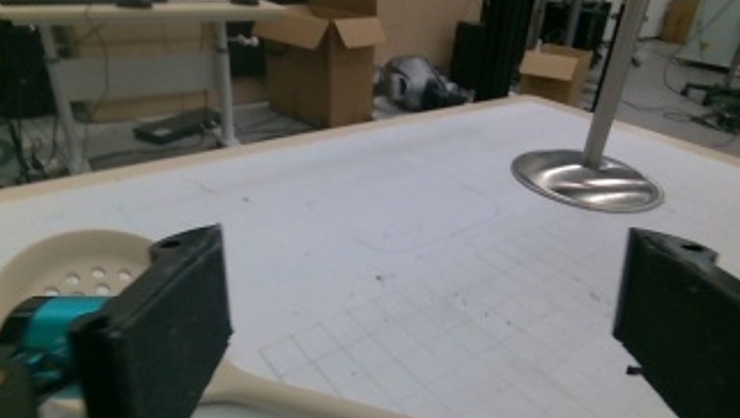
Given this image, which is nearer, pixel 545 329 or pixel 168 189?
pixel 545 329

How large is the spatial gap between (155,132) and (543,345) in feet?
7.457

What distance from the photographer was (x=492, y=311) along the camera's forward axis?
1.030 feet

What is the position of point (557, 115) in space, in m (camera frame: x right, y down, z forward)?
(0.268, -0.132, 0.715)

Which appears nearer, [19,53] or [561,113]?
[561,113]

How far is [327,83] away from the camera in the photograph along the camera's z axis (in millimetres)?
2347

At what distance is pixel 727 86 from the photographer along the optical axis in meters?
3.476

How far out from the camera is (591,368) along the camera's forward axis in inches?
10.77

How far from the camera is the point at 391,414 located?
23.0 cm

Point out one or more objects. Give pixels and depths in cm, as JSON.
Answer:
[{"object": "spoon", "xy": [368, 412], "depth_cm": 23.2}]

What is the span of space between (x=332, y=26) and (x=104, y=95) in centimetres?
96.6

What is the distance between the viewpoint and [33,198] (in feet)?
1.342

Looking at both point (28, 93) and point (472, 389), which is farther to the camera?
point (28, 93)

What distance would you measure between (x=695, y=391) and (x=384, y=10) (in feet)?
10.273

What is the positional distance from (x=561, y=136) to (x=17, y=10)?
1393 millimetres

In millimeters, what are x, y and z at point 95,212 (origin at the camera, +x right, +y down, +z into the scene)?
(-218, 3, 395)

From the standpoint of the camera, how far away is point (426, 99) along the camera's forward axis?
104.49 inches

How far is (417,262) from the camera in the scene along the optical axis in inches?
14.13
